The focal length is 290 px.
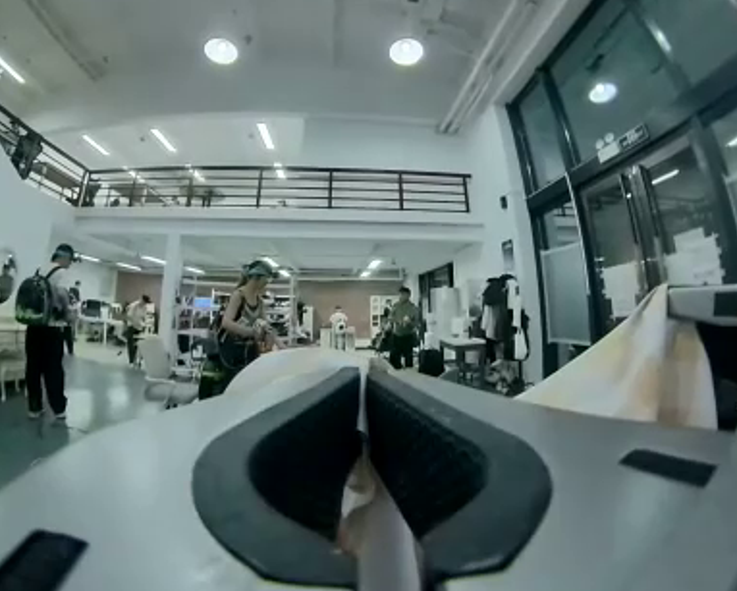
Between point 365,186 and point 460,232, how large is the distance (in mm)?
1857

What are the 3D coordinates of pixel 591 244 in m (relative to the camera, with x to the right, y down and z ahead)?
(2.597, -0.480, 2.908)

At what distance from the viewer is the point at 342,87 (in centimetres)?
455.4

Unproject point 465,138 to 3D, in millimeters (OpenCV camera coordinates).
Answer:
(1971, -3022, 5015)

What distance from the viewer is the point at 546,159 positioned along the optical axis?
3.541 meters

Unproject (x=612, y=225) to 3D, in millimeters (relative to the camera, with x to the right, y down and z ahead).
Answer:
(2641, -627, 2566)

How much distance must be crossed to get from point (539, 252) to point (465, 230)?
1.363 metres

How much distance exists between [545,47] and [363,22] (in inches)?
117.47

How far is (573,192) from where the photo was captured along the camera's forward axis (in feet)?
9.709

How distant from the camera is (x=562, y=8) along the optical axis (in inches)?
79.54

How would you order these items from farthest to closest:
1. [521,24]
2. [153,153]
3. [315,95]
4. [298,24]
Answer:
[153,153] > [315,95] > [298,24] > [521,24]

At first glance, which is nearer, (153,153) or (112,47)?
(112,47)

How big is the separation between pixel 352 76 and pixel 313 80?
0.764m

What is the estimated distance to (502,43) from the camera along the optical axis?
2.912m

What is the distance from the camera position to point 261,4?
304.2cm

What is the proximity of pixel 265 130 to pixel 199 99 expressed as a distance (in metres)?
1.836

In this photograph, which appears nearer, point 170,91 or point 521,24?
point 521,24

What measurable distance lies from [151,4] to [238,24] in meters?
1.597

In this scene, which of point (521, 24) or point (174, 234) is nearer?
point (521, 24)

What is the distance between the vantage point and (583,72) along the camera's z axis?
8.116 ft

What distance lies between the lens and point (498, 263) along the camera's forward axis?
14.490ft

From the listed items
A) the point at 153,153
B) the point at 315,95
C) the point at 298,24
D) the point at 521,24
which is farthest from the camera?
the point at 153,153

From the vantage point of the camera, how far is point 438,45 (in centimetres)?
383.7
